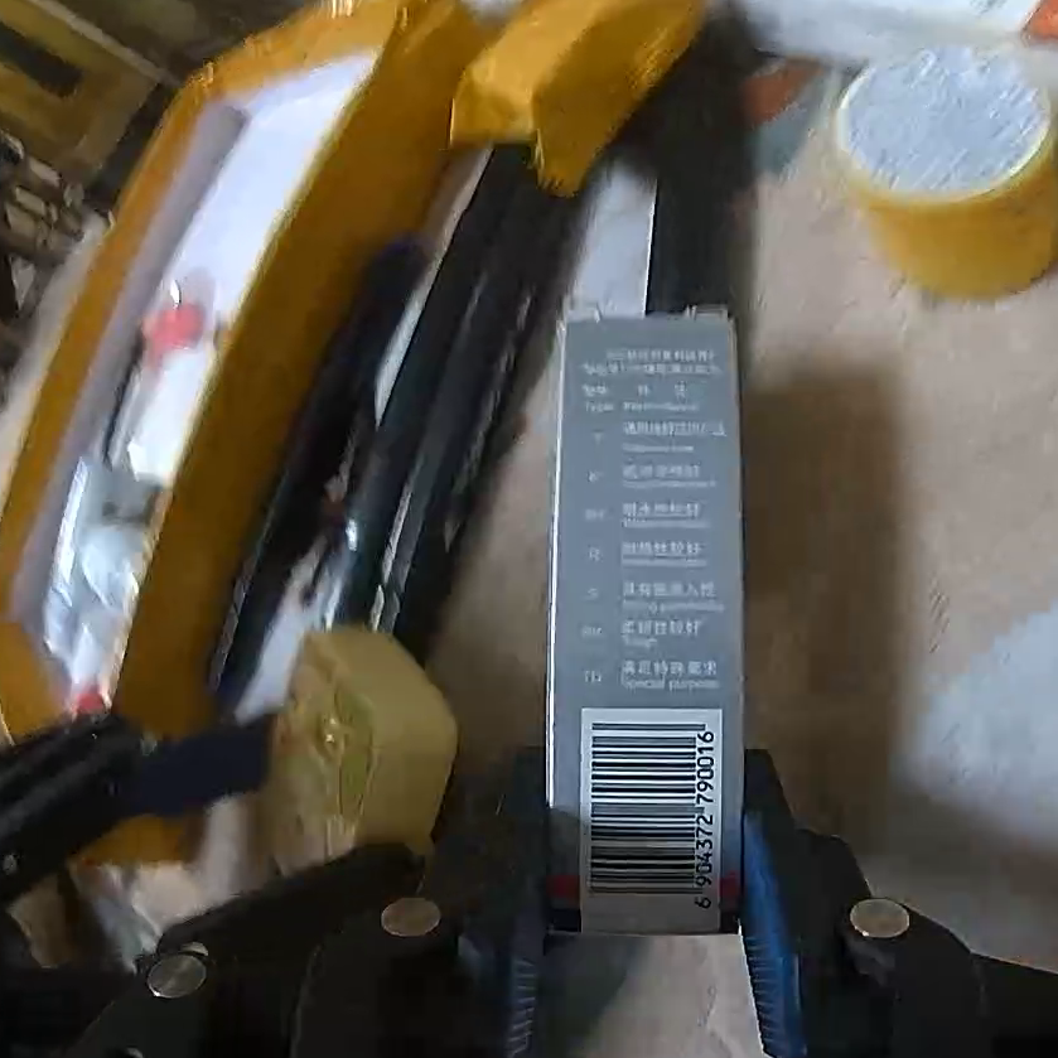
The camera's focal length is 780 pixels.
The breadth of the long grey box is about 1 in.
From the viewpoint of this photo, the long grey box is 4 in away.
The patterned cloth appears at a camera distance of 5 in.
